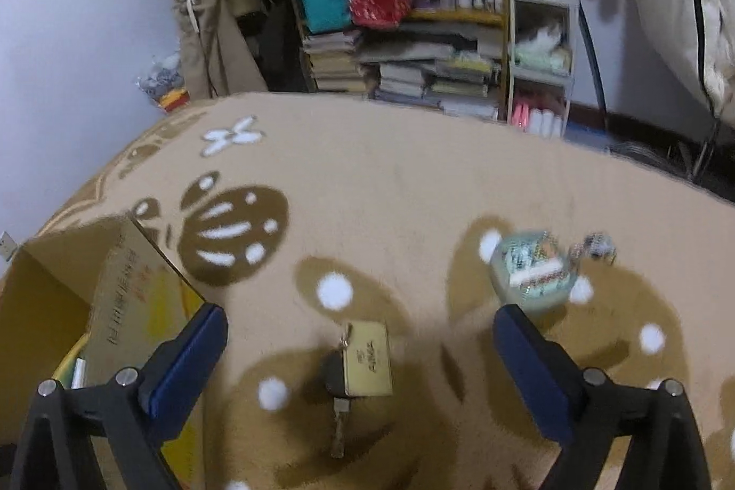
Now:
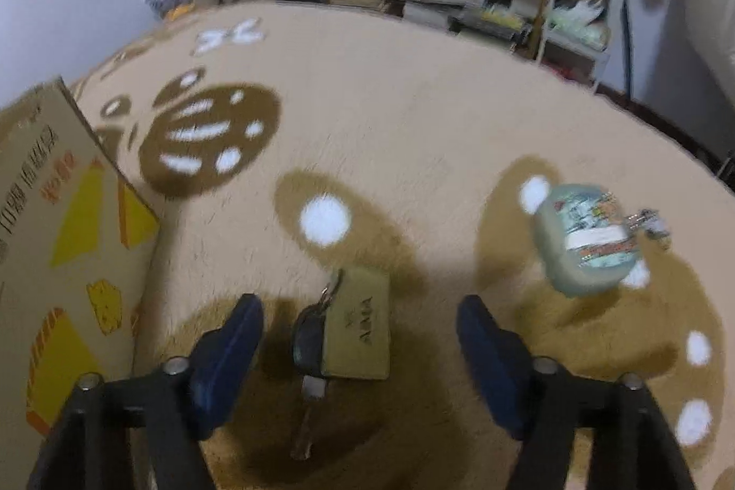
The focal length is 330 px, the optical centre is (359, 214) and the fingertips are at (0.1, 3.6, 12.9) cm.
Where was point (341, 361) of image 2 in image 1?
[358, 385]
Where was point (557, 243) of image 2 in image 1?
[504, 283]
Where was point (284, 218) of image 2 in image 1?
[304, 294]
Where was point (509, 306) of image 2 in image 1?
[473, 335]
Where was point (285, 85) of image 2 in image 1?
[288, 184]
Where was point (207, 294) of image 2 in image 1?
[257, 354]
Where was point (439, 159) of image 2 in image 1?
[415, 230]
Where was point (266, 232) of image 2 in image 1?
[294, 305]
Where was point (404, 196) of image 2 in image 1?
[390, 264]
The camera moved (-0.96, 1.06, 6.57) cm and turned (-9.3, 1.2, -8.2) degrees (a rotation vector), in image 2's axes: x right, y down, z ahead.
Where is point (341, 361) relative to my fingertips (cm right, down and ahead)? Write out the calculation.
Match in image 1: (358, 385)
Lens distortion: too large to triangulate
Estimated depth ≈ 12.2 cm
Right of the camera ≈ -0.7 cm
Down from the camera ≈ 5.9 cm
Offset = (right, down, depth) - fingertips = (-0.7, 5.9, 12.2) - (0.1, 3.6, 12.9) = (-0.8, 2.3, -0.7) cm
Is that point where the fingertips would close? no
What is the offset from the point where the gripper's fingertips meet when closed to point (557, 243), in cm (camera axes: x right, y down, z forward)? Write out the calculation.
Match in image 1: (504, 283)
Lens distortion: too large to triangulate
Estimated depth ≈ 13.5 cm
Right of the camera ≈ 9.3 cm
Down from the camera ≈ 1.4 cm
Offset = (right, down, depth) - fingertips = (9.3, 1.4, 13.5) - (0.1, 3.6, 12.9) = (9.2, -2.2, 0.6) cm
Is that point where the fingertips would close? no
